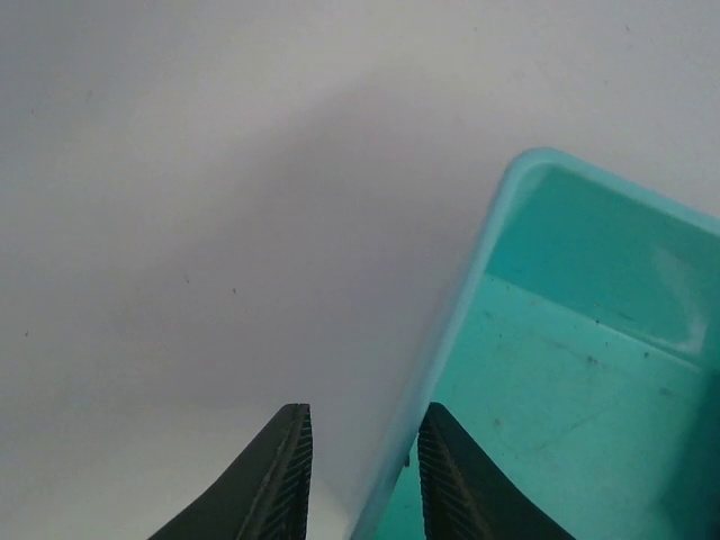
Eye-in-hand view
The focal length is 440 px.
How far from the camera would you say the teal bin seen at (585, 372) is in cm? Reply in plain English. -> The depth is 14.4 cm.
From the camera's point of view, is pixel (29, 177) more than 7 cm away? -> yes
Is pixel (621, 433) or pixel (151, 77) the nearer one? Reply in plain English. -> I'd say pixel (621, 433).
